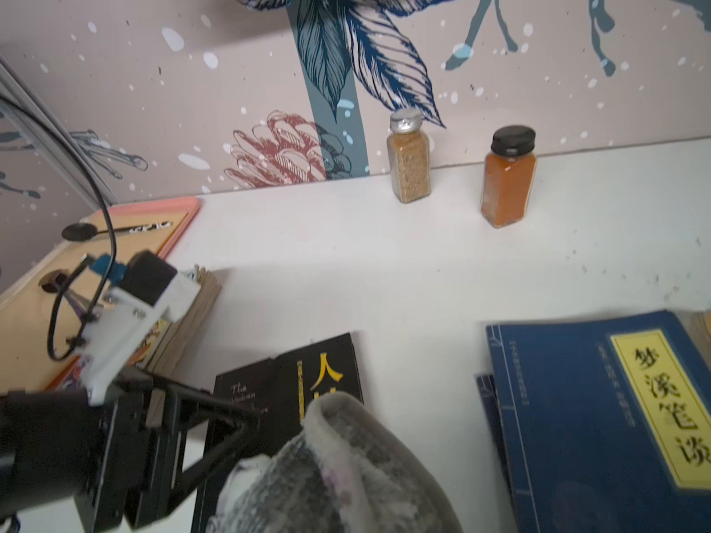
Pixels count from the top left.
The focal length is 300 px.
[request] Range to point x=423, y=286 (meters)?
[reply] about 0.335 meters
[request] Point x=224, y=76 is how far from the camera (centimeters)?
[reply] about 50.8 centimeters
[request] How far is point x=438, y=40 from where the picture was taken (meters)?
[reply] about 0.434 meters
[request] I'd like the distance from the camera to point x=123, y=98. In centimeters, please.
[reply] about 55.8 centimeters
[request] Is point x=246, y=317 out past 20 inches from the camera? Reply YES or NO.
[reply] NO
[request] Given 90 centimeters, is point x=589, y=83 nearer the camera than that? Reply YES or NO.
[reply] YES
